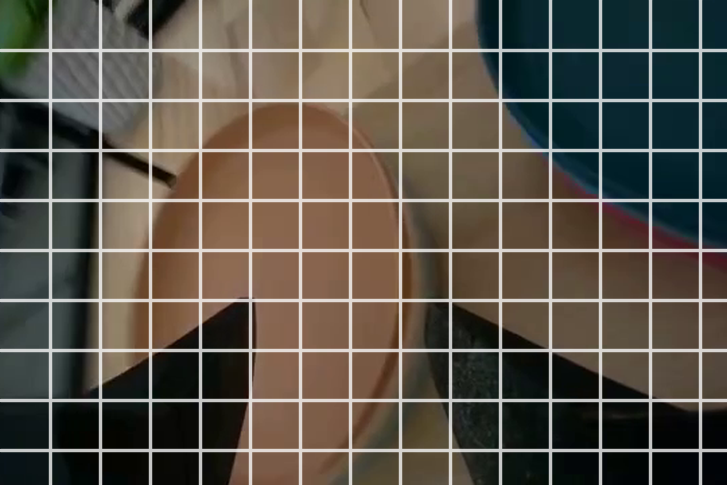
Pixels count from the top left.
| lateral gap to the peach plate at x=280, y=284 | 1 inch to the left |
